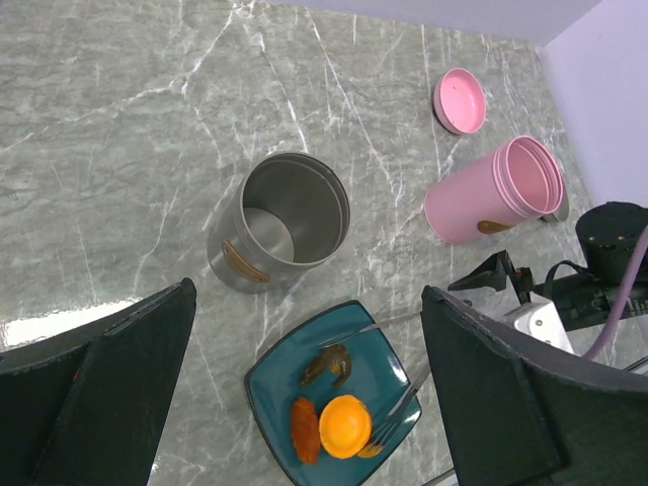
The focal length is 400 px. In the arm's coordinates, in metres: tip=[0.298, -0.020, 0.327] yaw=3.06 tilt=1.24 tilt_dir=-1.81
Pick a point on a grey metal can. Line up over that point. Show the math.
Grey metal can: at (281, 225)
Spot straight below the gripper: (195, 347)
Gap right in the picture ≈ 0.087 m
Gap up in the picture ≈ 0.151 m
Picture right, in the arm's axes = (cos(yaw), sin(yaw)) = (cos(3.06), sin(3.06)) = (-0.997, 0.082)
Picture up, in the arm's axes = (-sin(yaw), cos(yaw)) = (-0.082, -0.997)
Move = gap right × picture right + gap up × picture up = 0.087 × (-0.997, 0.082) + 0.151 × (-0.082, -0.997) = (-0.099, -0.143) m
New position = tip + move = (0.298, -0.020) + (-0.099, -0.143) = (0.199, -0.163) m
Distance to move = √((-0.099)² + (-0.143)²) = 0.174 m
Lined up before the move (within 0.02 m)? 0.174 ≥ 0.02, so no
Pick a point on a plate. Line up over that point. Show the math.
Plate: at (379, 380)
Spot straight below the gripper: (195, 347)
Gap right in the picture ≈ 0.222 m
Gap up in the picture ≈ -0.031 m
Picture right, in the arm's axes = (cos(yaw), sin(yaw)) = (cos(3.06), sin(3.06)) = (-0.997, 0.082)
Picture up, in the arm's axes = (-sin(yaw), cos(yaw)) = (-0.082, -0.997)
Move = gap right × picture right + gap up × picture up = 0.222 × (-0.997, 0.082) + (-0.031) × (-0.082, -0.997) = (-0.219, 0.049) m
New position = tip + move = (0.298, -0.020) + (-0.219, 0.049) = (0.079, 0.029) m
Distance to move = √((-0.219)² + 0.049²) = 0.224 m
Lined up before the move (within 0.02 m)? 0.224 ≥ 0.02, so no
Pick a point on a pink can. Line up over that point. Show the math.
Pink can: at (511, 186)
Spot straight below the gripper: (195, 347)
Gap right in the picture ≈ 0.329 m
Gap up in the picture ≈ 0.192 m
Picture right, in the arm's axes = (cos(yaw), sin(yaw)) = (cos(3.06), sin(3.06)) = (-0.997, 0.082)
Picture up, in the arm's axes = (-sin(yaw), cos(yaw)) = (-0.082, -0.997)
Move = gap right × picture right + gap up × picture up = 0.329 × (-0.997, 0.082) + 0.192 × (-0.082, -0.997) = (-0.344, -0.164) m
New position = tip + move = (0.298, -0.020) + (-0.344, -0.164) = (-0.046, -0.184) m
Distance to move = √((-0.344)² + (-0.164)²) = 0.381 m
Lined up before the move (within 0.02 m)? 0.381 ≥ 0.02, so no
